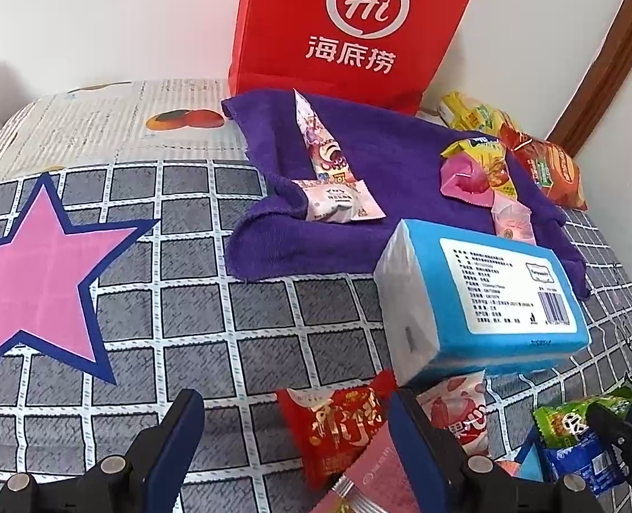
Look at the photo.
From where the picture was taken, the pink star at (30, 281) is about 174 mm away.
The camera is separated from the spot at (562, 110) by 586 mm.
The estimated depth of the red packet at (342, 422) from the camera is 156 mm.
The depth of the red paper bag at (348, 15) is 288 mm.
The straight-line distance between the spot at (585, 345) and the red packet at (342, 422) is 200 mm.
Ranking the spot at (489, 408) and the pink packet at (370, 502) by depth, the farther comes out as the spot at (489, 408).
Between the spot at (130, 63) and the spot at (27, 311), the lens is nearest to the spot at (27, 311).
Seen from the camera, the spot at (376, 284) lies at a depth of 240 mm.
